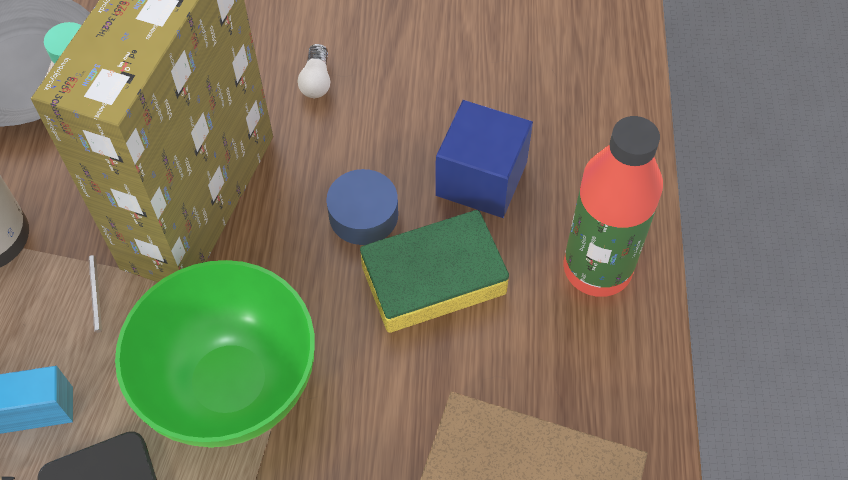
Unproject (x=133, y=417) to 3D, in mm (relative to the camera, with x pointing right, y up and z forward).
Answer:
(-207, -126, 754)

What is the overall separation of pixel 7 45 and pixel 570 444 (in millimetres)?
594

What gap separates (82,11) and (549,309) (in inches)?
18.93

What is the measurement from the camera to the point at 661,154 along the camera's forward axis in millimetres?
869

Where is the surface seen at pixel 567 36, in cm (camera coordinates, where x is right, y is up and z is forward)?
(12.7, 18.0, 93.3)

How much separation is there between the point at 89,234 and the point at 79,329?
8.4 cm

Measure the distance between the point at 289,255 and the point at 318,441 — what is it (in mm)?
154

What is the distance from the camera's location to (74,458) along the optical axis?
73.0 cm

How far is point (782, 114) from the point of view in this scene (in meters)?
1.78

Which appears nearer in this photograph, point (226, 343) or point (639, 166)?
point (639, 166)

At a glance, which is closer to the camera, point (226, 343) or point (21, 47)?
point (226, 343)

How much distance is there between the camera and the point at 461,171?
2.638 feet

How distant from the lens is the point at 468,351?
0.78 meters

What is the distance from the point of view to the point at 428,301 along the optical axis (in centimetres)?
76.8

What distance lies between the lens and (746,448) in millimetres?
1485

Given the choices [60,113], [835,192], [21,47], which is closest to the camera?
[60,113]

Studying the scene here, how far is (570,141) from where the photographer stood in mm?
876
